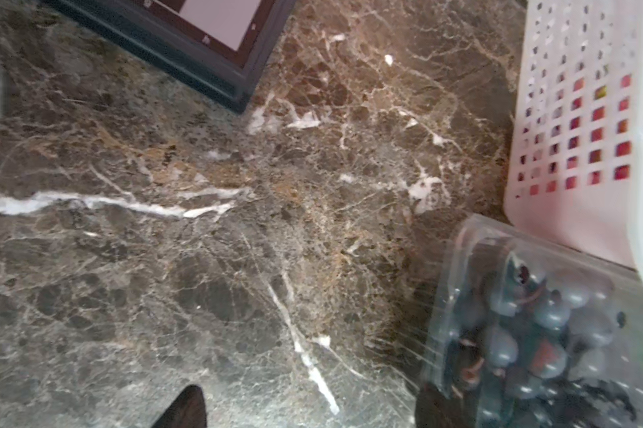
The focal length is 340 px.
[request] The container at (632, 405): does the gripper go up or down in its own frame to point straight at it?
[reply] down
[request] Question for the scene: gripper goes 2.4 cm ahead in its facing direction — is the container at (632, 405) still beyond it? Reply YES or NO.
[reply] YES
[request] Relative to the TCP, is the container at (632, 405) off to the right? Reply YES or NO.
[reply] YES
